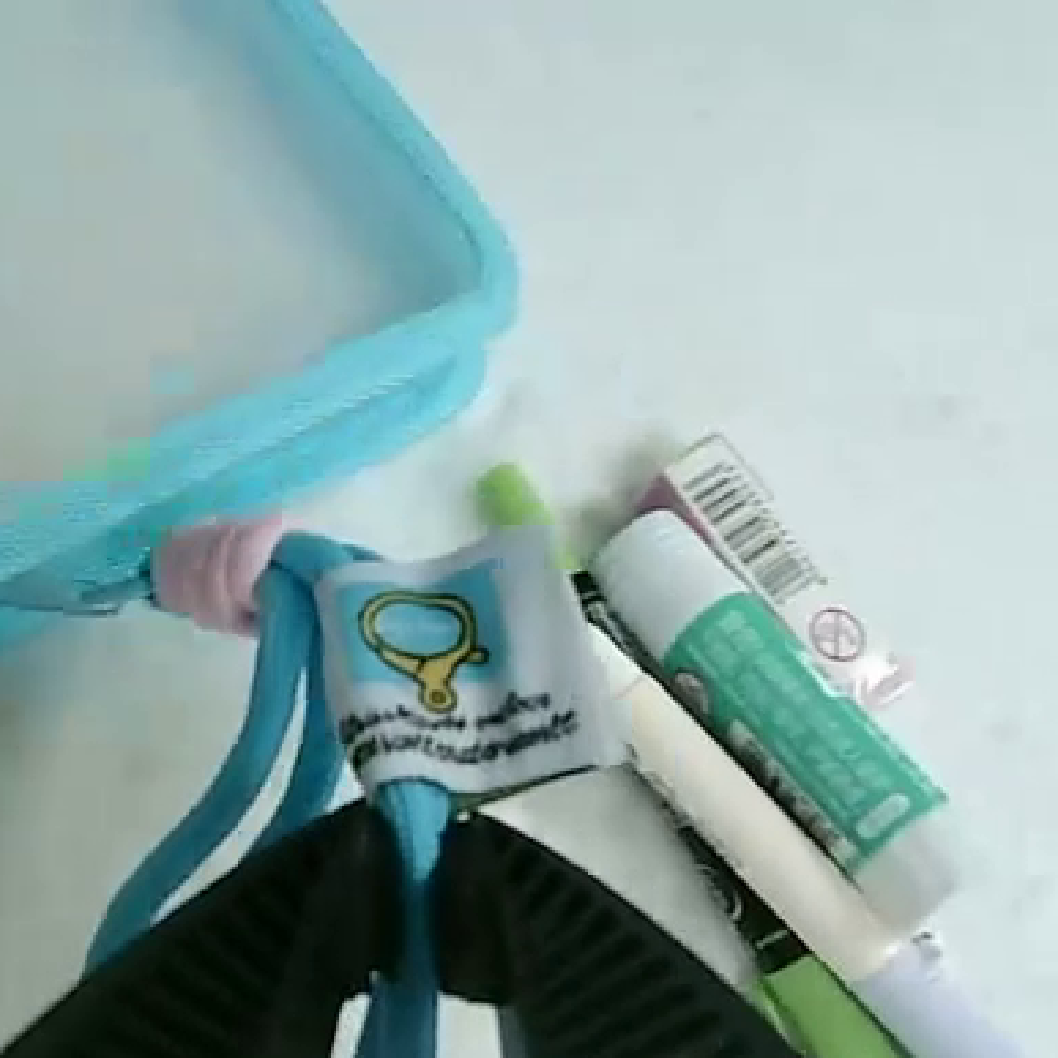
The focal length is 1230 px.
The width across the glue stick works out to 0.8 in.
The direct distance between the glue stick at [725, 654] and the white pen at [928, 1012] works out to 2.5 in.
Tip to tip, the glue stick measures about 3.1 in.
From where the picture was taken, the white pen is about 7.6 in away.
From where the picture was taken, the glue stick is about 8.1 in away.
